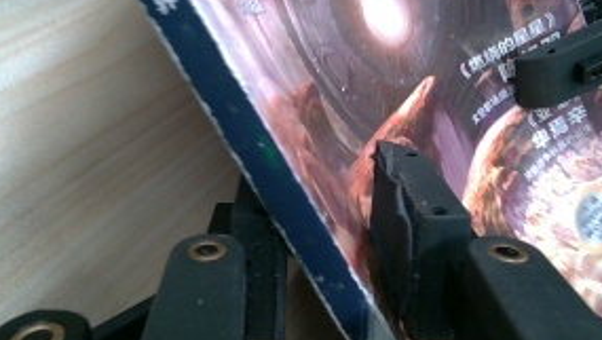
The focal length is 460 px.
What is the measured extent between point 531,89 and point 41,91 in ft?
0.553

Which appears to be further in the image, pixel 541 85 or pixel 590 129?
pixel 590 129

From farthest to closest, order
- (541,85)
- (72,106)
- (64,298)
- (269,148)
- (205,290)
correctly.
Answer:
(541,85)
(72,106)
(64,298)
(269,148)
(205,290)

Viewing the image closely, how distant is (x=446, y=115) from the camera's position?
16.3cm

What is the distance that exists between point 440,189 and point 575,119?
0.135 m

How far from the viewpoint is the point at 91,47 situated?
0.156m

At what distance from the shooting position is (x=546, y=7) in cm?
17.5

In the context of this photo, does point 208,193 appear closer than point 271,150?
No

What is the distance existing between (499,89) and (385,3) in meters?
0.057

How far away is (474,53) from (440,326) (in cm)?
12.0

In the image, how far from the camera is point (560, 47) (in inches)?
6.40

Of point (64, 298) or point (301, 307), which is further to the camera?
point (301, 307)

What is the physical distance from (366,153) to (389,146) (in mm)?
30

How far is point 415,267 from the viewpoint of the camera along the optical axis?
7.8 cm

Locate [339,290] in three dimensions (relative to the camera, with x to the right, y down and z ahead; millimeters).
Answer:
(8, 24, 92)

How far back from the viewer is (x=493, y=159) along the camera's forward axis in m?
0.171

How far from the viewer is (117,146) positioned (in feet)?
0.469

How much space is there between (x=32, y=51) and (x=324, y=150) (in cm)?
10.1

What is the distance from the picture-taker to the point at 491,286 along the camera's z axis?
0.211 feet

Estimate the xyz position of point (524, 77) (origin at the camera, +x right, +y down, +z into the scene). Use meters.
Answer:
(0.082, -0.034, 0.168)

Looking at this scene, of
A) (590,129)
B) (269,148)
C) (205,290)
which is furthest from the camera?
(590,129)

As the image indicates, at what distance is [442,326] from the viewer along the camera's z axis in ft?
0.266

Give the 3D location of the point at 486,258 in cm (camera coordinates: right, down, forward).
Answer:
(2.8, 1.3, 7.0)
